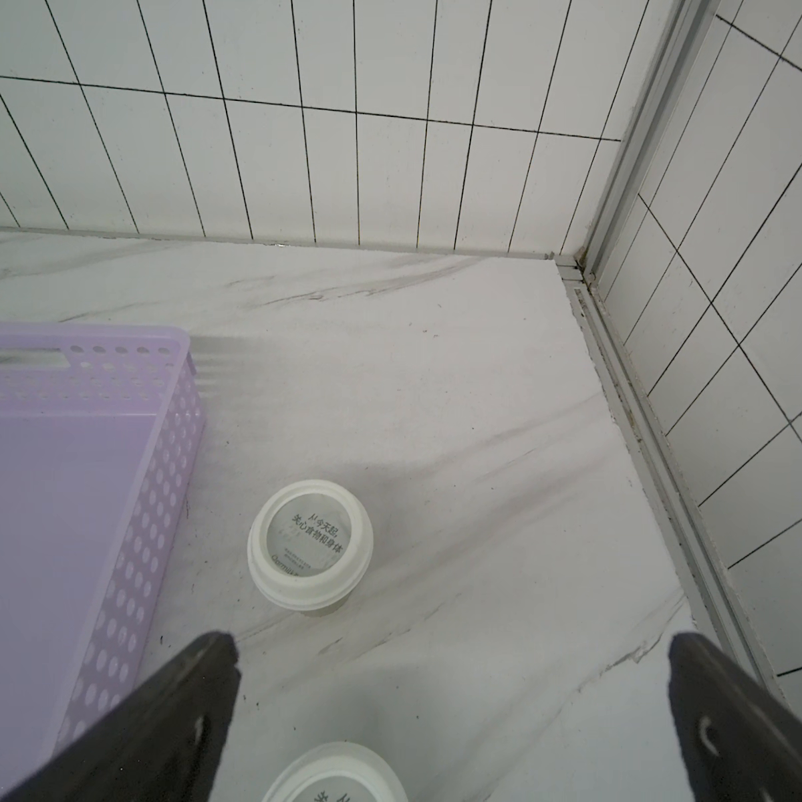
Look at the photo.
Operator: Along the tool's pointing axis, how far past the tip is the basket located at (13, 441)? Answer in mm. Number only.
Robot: 233
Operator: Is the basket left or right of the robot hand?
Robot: left
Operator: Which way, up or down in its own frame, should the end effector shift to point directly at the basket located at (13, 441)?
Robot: down
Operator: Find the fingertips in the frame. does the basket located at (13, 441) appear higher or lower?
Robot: higher
